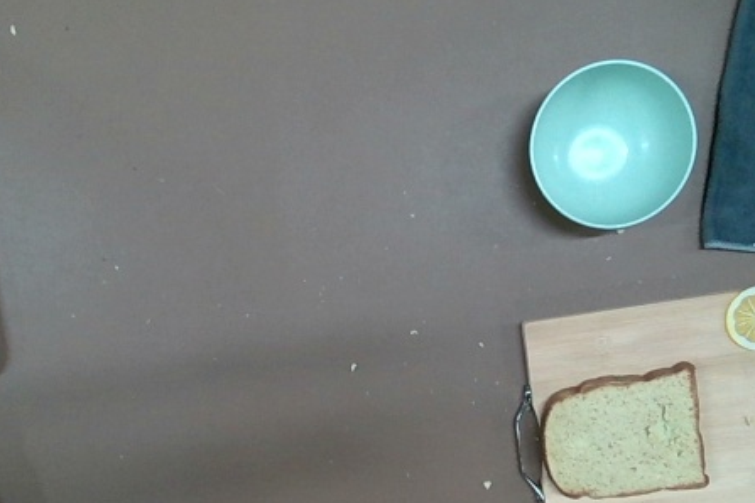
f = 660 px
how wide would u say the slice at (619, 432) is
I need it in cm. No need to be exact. I'd say 14 cm.
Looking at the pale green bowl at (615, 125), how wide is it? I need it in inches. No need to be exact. Best guess: 5 in.
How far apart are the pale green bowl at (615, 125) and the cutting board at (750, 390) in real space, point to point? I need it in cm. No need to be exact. Estimated: 27 cm.
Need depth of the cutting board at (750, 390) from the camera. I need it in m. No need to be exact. It's roughly 0.59 m from the lens.
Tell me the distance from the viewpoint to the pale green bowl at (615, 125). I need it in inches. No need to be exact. The pale green bowl at (615, 125) sits about 22 in away.
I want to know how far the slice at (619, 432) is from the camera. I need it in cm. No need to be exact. Roughly 61 cm.
